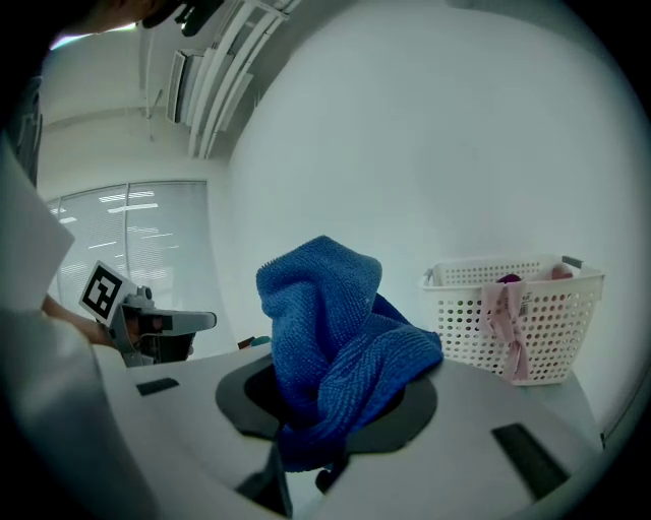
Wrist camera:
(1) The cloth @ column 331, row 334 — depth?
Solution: about 6.7 centimeters
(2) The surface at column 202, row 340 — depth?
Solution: about 153.4 centimeters
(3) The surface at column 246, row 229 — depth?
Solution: about 137.7 centimeters
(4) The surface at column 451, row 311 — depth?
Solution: about 21.0 centimeters
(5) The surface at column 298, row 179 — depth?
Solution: about 76.4 centimeters
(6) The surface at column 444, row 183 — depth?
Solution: about 35.0 centimeters
